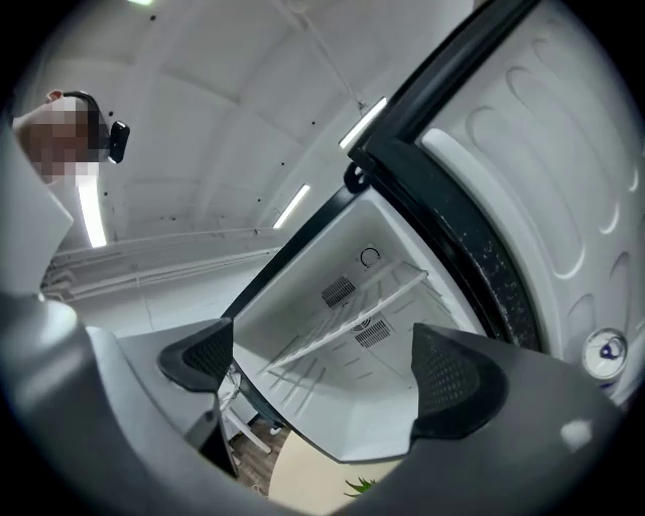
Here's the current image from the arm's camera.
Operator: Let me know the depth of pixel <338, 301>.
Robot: 398 millimetres
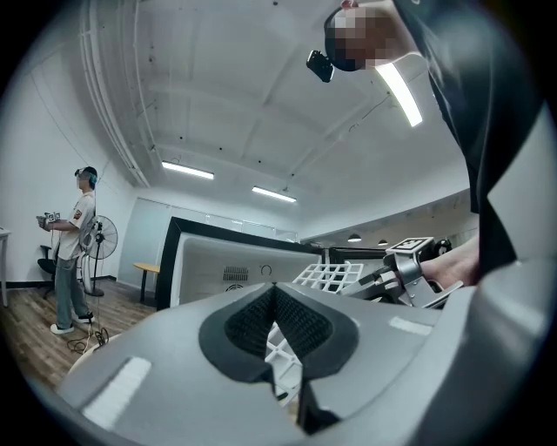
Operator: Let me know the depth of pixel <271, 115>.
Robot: 2333 millimetres
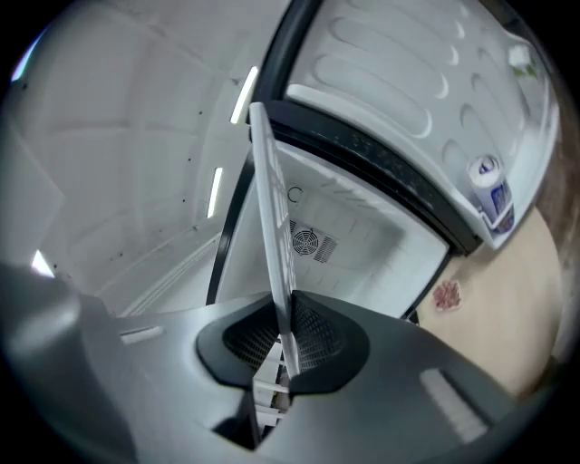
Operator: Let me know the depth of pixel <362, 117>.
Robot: 117 millimetres
